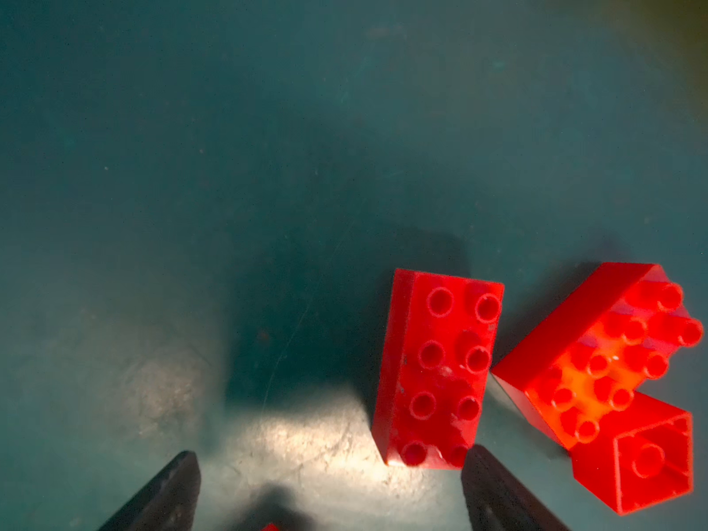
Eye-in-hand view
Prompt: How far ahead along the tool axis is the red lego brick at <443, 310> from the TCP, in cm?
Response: About 2.0 centimeters, forward only.

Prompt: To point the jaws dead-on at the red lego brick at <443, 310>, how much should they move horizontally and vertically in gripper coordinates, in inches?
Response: It's 1.5 inches to the right and 1.5 inches up in the gripper's frame.

